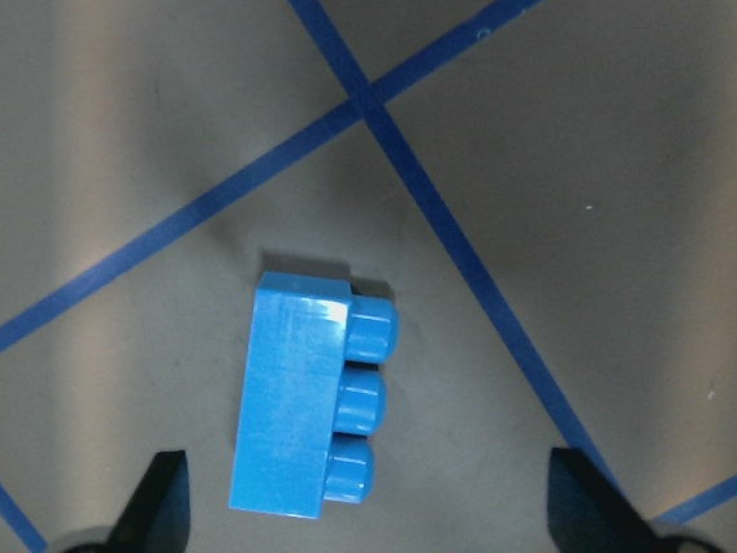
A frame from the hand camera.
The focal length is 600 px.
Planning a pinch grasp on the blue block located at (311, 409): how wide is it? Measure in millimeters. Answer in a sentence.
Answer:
From the image, the width of the blue block located at (311, 409) is estimated at 58 mm.
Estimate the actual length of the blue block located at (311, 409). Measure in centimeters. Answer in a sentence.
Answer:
The true length of the blue block located at (311, 409), not its pixel size, is 9.7 cm.
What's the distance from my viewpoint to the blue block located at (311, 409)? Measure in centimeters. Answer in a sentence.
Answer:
In this image, the depth of the blue block located at (311, 409) is roughly 23.6 cm.
